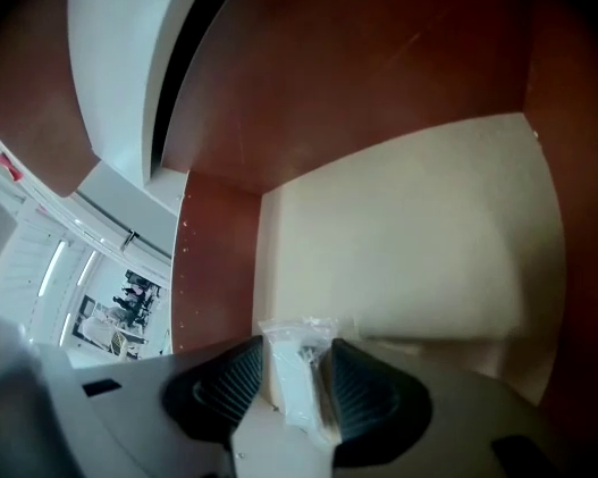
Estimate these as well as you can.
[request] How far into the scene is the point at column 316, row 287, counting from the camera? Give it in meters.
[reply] 0.136 meters
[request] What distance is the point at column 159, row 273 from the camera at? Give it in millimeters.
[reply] 374 millimeters
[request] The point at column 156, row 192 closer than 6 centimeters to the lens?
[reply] no
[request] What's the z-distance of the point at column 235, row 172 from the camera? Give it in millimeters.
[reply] 169 millimeters
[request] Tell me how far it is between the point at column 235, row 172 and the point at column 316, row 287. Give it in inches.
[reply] 5.6 inches
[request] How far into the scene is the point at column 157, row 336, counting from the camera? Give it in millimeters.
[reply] 2054 millimeters
